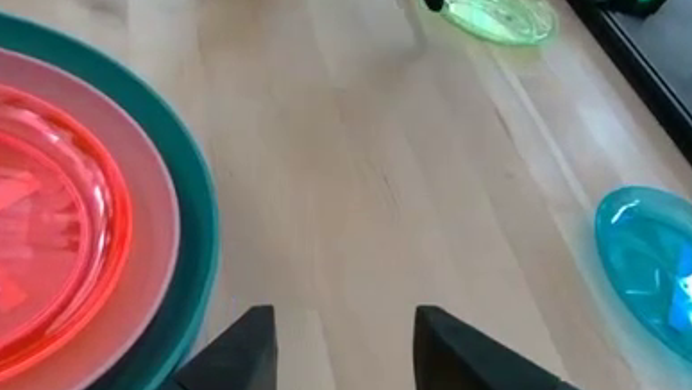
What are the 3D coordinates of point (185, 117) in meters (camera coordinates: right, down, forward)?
(-0.098, -0.047, 0.351)

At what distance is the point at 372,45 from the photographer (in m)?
0.483

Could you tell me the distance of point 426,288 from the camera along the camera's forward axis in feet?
1.078

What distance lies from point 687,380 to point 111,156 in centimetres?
34.9

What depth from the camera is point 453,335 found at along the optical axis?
9.1 cm

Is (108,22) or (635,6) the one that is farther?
(635,6)

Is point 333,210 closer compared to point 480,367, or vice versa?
point 480,367

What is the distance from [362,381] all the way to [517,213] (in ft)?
0.613

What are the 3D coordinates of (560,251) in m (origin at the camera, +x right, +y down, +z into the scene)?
(0.140, 0.038, 0.394)

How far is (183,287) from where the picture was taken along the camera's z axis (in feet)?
0.727

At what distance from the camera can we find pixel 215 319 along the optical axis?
0.267 meters

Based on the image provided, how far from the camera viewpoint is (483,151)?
0.440 metres

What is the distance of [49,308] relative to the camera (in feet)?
0.705

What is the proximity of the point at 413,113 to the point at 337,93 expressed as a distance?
0.060 m

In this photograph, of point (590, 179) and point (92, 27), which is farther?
point (590, 179)

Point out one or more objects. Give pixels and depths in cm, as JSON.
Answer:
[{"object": "pale pink plate", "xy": [138, 136], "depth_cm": 25.4}]

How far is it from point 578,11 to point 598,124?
21.4 cm

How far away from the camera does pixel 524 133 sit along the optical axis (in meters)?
0.478
